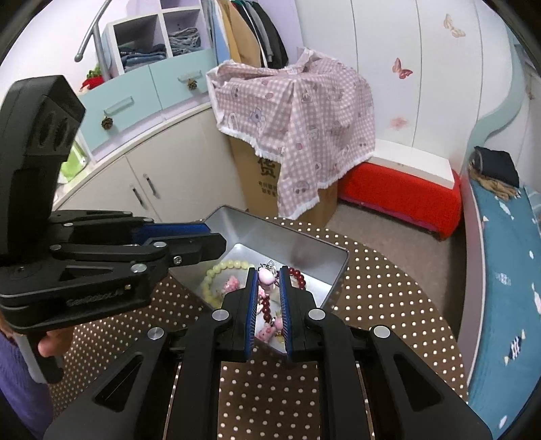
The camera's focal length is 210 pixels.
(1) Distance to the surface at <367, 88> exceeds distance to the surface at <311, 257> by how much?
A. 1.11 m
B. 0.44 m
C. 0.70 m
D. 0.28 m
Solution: C.
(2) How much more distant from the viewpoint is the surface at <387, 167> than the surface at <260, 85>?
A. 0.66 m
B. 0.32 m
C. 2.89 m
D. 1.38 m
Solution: B.
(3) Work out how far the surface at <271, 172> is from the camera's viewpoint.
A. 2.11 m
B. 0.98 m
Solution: B.
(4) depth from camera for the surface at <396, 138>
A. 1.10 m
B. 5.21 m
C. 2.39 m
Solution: A.
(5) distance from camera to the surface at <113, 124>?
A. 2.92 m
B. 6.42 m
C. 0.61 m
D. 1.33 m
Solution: C.
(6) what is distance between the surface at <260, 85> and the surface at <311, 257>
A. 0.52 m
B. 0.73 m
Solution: B.
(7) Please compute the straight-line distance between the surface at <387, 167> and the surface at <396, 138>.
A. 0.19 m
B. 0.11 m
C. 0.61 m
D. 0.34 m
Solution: D.
